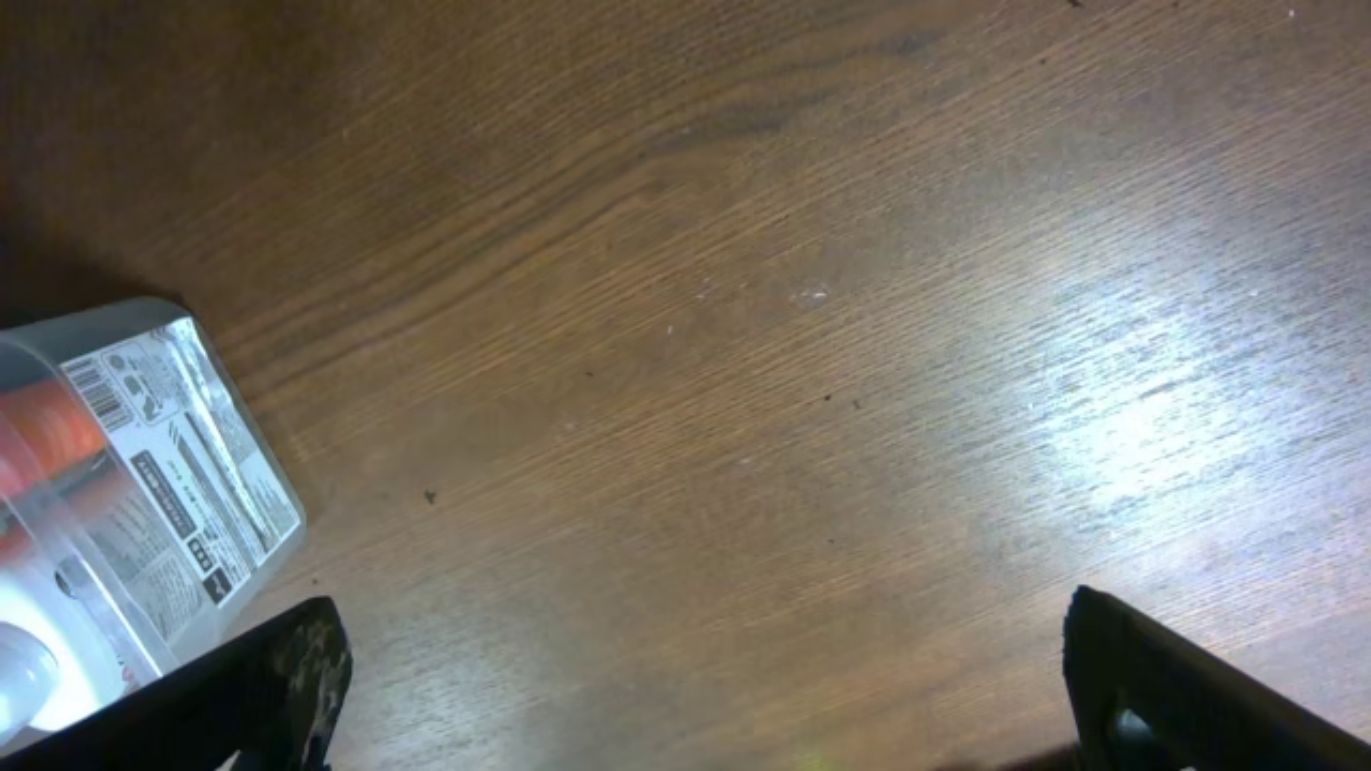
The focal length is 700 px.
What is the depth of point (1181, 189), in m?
0.23
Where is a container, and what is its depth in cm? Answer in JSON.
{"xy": [151, 504], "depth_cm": 20.8}
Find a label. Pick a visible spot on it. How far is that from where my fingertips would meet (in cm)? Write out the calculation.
Where the fingertips would meet: at (677, 638), depth ≈ 9.5 cm
Label: at (221, 512), depth ≈ 23.2 cm
Forward = object depth - fingertip depth = 23.2 - 9.5 = 13.7 cm
Right of the fingertips ≈ -15.4 cm
Down from the fingertips ≈ 0.9 cm
Distance = sqrt(forward^2 + right^2 + down^2) = sqrt(13.7^2 + (-15.4)^2 + 0.9^2) = 20.6 cm
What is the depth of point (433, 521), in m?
0.29
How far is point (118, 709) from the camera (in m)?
0.07
